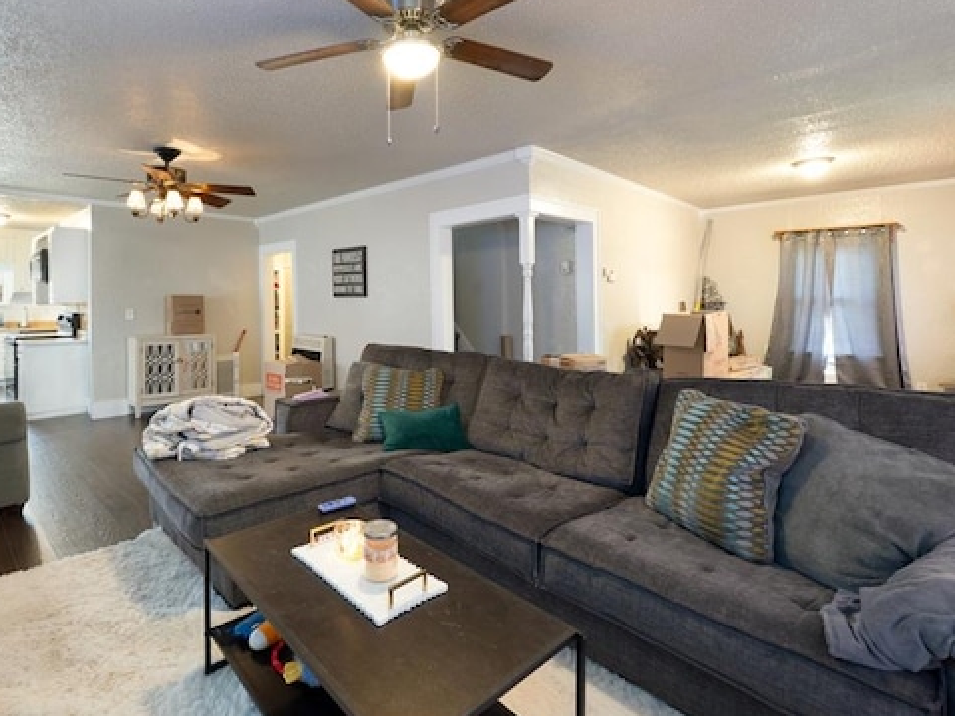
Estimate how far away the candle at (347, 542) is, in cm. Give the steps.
Endpoints: (349, 518), (349, 561)
Actual size ≈ 13.8 cm
Apparent size = 561 − 518 = 43 px
Focal length ≈ 520 px
Distance = focal length × actual size / apparent size = 520 × 13.8 / 43 = 166.9 cm
